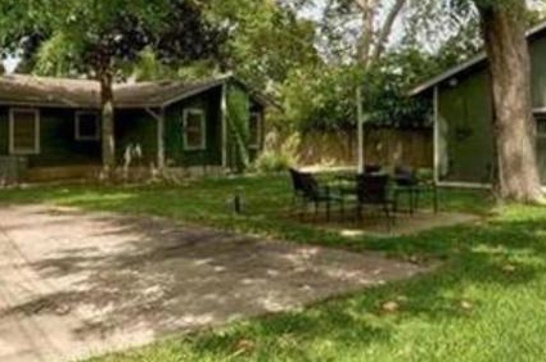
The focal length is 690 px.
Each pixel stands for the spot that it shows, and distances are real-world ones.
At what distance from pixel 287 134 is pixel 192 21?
29.7 ft

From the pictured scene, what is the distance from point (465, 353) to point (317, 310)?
1.59 metres

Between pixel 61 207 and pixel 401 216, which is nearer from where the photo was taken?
pixel 401 216

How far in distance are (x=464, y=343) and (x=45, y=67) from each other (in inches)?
230

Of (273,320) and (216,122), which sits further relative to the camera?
(216,122)

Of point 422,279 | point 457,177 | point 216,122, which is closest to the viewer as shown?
point 422,279

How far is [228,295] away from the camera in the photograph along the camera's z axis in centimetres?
681

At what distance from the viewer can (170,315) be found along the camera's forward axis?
6160mm

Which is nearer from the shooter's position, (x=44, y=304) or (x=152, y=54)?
(x=44, y=304)

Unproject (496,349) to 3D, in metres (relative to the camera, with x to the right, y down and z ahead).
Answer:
(1.58, 1.18, 4.93)

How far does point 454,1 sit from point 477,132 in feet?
37.9

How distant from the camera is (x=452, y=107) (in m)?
18.9

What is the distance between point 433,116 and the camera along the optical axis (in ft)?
64.6

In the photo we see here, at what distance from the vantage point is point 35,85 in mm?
23081

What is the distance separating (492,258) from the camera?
8.25m

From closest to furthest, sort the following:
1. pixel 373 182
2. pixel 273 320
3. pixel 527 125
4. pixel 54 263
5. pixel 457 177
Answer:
pixel 273 320 < pixel 54 263 < pixel 373 182 < pixel 527 125 < pixel 457 177

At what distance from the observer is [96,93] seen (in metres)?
24.4

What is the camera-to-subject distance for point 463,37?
27.6m

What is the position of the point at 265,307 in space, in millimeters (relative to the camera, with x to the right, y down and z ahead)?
(-67, 1130, 6340)

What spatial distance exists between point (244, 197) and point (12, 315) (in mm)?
9845

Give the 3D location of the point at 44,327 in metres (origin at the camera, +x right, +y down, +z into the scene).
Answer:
(-1.88, 1.20, 5.81)

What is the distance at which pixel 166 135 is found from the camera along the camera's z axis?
23415mm

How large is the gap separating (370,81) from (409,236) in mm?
15175
